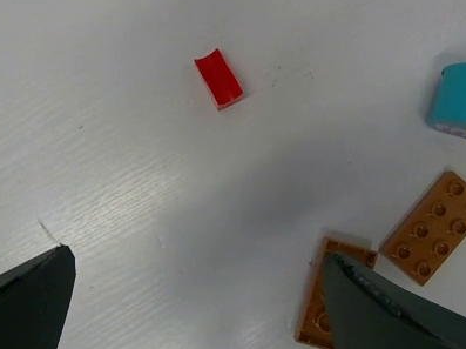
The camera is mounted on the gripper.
Find the true width of the red curved lego located at (222, 84). (in centimetres)
roughly 1.6 cm
Can you estimate how long the red curved lego located at (222, 84) is? (in centimetres)
About 3.2 cm, I think.
